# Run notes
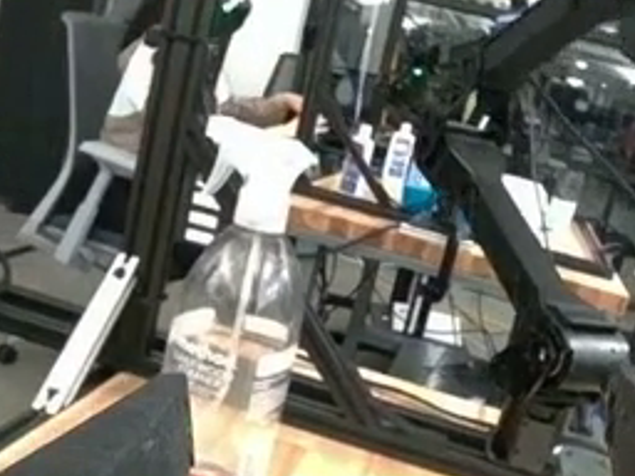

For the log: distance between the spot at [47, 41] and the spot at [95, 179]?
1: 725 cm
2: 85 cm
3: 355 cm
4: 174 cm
4
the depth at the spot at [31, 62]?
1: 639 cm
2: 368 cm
2
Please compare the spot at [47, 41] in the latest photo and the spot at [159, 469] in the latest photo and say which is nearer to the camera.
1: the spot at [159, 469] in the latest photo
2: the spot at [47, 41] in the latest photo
1
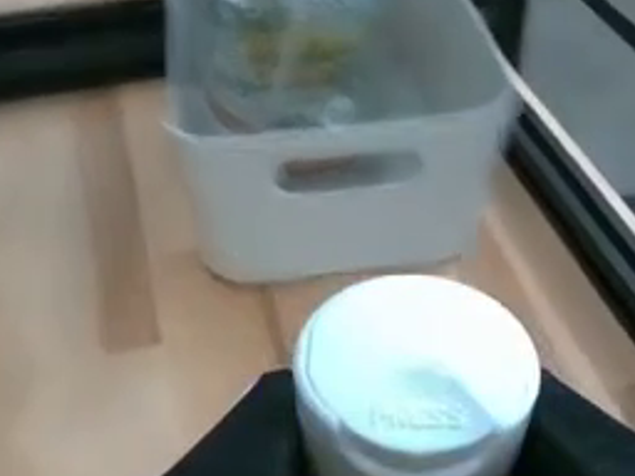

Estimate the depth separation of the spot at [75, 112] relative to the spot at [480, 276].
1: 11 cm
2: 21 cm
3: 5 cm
1
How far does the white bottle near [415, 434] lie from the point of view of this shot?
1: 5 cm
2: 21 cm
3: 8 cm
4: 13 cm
3
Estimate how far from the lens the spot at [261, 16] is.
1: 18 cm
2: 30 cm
2
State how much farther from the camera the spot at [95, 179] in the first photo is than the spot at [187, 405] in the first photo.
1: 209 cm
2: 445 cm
1
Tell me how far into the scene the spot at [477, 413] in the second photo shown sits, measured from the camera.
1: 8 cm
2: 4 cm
1
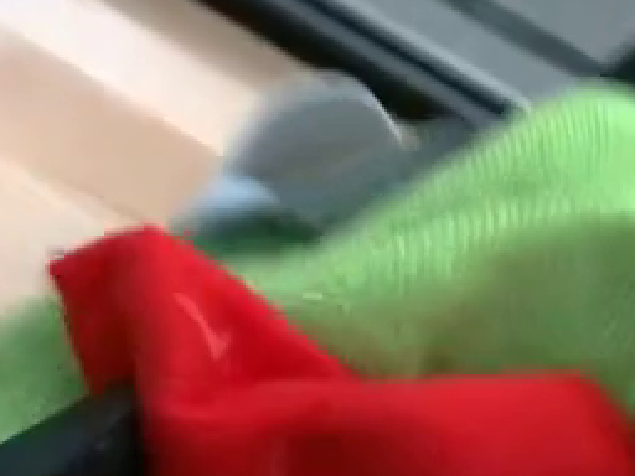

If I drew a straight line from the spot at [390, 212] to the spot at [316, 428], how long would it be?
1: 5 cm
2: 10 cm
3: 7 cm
3
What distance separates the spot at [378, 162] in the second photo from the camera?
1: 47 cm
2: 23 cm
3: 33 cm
3
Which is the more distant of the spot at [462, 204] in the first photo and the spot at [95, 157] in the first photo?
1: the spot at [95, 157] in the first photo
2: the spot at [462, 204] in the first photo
1
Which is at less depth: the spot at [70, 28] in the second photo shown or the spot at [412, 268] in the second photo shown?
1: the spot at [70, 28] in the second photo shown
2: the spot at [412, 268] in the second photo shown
2
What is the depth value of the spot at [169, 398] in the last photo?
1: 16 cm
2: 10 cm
2
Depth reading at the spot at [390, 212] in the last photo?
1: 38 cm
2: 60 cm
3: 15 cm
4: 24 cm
3
